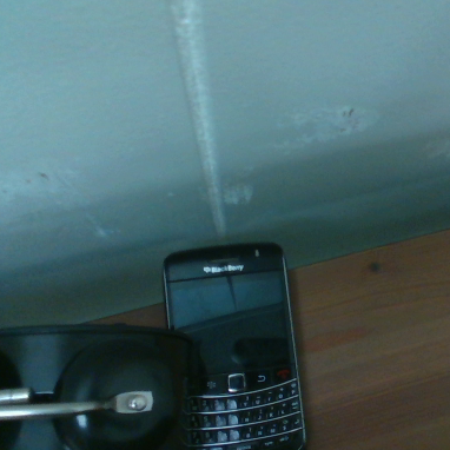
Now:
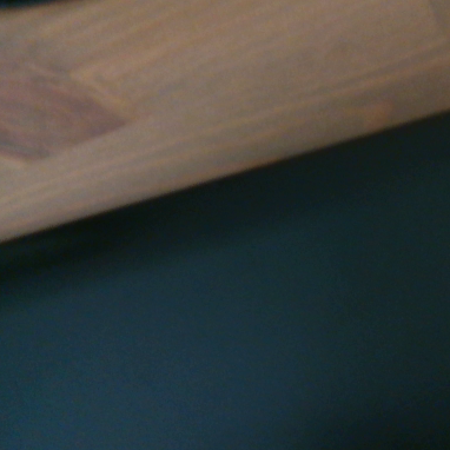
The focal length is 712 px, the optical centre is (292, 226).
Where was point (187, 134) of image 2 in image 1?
out of view
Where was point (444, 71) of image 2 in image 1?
out of view
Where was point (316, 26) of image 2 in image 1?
out of view
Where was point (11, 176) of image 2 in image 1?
out of view
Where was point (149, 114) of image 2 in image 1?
out of view
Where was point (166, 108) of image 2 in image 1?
out of view
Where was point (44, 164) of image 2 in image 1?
out of view
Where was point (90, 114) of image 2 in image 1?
out of view
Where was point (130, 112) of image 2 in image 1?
out of view
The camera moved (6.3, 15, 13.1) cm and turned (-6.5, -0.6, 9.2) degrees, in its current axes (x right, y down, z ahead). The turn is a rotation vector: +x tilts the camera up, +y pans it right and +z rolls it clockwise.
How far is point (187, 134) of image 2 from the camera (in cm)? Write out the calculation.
Same point in image 1: out of view, so can't triangulate
Depth: about 21.5 cm
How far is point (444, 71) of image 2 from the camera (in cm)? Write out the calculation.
Same point in image 1: out of view, so can't triangulate
Depth: about 21.7 cm
